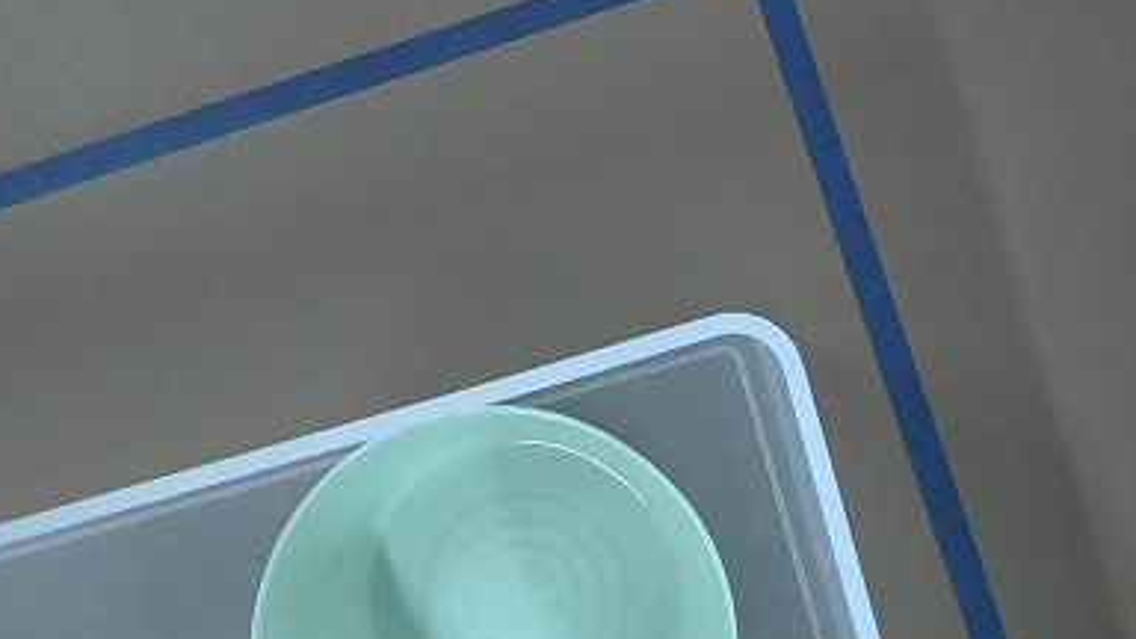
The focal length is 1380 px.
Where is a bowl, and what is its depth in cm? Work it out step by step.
Location: (495, 610)
Opposite edges: (255, 612), (735, 612)
Size in the image = 735 − 255 = 480 px
Actual size ≈ 12.6 cm
Depth = focal length × actual size / size in the image = 1380 × 12.6 / 480 = 36.2 cm
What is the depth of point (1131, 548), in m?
0.38
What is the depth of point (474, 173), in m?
0.39
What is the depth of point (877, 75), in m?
0.39
